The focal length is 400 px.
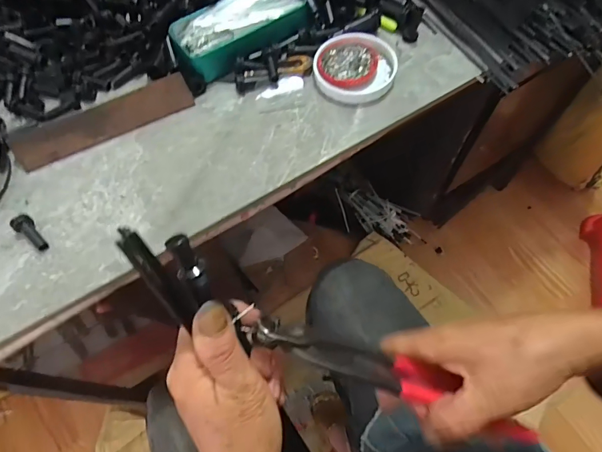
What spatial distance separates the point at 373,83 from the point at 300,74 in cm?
8.2

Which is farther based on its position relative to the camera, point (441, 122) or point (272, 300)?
point (272, 300)

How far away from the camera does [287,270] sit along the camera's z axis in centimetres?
122.9

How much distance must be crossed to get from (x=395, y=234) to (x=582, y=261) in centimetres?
57.7

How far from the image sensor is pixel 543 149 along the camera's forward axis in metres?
1.197

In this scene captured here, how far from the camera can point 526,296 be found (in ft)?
3.893

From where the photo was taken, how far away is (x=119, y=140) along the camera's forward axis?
42.7cm

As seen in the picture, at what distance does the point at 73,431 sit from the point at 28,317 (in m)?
0.890

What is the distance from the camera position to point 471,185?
45.57 inches

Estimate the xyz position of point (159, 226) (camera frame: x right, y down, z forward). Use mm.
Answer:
(-132, 1, 378)

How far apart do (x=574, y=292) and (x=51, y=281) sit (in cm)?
128.3

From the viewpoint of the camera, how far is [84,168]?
0.413m

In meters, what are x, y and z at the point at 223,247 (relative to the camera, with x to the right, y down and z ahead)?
(-0.217, 0.060, 1.133)

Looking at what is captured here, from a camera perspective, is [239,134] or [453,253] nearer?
[239,134]

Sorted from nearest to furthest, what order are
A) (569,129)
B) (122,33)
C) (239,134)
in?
(239,134) < (122,33) < (569,129)

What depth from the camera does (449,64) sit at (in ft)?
1.526

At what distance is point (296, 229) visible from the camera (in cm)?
122.7

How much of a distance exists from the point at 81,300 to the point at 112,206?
0.302ft

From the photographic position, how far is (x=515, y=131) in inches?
46.68

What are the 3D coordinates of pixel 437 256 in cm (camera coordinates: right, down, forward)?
(40.9, 9.2, 120.8)

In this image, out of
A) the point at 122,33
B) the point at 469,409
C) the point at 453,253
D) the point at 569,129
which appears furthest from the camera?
the point at 453,253

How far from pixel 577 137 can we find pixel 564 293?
43.6cm

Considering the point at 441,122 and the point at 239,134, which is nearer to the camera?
the point at 239,134
